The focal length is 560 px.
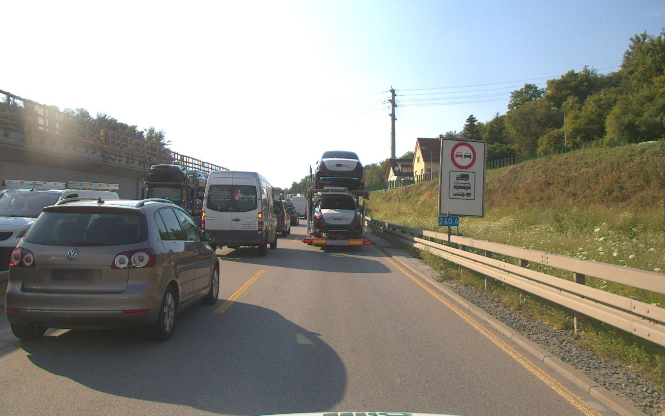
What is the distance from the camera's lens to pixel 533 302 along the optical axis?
843 centimetres

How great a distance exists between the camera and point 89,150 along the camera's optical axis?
35.7m

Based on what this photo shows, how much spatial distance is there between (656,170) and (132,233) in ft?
102

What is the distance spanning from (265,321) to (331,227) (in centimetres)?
1288

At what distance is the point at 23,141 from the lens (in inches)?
1114

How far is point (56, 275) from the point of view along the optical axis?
542cm

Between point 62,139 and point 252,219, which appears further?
point 62,139

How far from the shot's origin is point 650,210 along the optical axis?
26783 mm

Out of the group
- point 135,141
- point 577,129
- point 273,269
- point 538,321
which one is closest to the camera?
point 538,321

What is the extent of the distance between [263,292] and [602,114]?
226 feet

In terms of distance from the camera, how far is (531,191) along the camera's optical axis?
43.4 metres

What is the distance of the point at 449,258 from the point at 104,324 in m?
9.19

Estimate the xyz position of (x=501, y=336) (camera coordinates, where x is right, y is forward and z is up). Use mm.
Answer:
(2001, 6847, -1536)

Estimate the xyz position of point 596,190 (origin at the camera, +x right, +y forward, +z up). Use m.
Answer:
(15.78, 34.16, 0.82)

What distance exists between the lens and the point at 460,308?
887 cm

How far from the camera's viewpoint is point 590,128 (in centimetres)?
6779

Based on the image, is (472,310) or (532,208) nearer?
(472,310)

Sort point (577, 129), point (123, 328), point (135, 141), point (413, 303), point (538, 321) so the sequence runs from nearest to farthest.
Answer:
point (123, 328), point (538, 321), point (413, 303), point (135, 141), point (577, 129)

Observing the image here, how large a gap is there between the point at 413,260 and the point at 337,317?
945cm

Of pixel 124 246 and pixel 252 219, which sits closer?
pixel 124 246

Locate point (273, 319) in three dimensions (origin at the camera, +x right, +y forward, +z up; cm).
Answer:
(-89, 780, -152)

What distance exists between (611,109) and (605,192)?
1552 inches

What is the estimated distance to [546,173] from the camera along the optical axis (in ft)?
148
